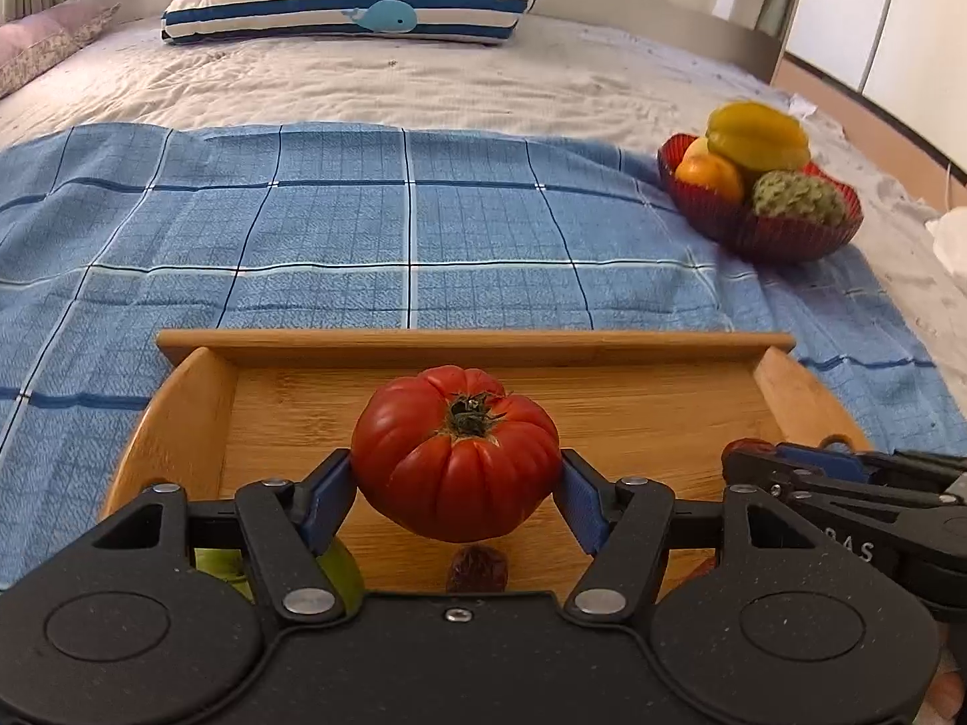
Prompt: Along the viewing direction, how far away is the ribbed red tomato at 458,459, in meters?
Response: 0.127 meters

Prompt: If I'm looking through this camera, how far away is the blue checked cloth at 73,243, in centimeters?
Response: 28.3 centimeters

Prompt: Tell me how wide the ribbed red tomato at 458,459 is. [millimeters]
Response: 56 millimeters

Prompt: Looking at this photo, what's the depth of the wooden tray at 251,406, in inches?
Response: 8.4 inches

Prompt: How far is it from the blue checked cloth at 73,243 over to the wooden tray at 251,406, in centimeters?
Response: 22.7 centimeters

